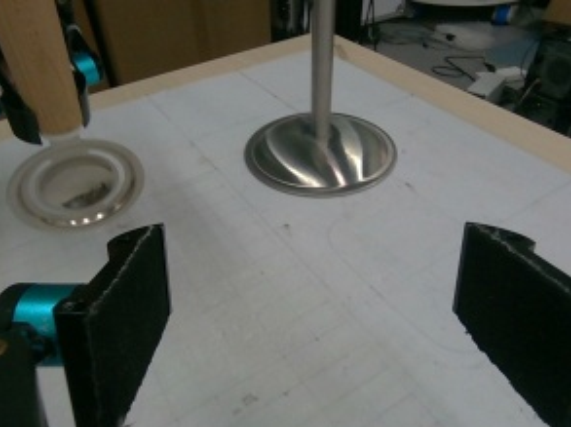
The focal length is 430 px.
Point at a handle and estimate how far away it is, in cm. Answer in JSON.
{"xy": [24, 20], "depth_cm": 15.4}
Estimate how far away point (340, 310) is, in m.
0.28
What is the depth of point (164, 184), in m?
0.40
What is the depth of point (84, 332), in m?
0.06
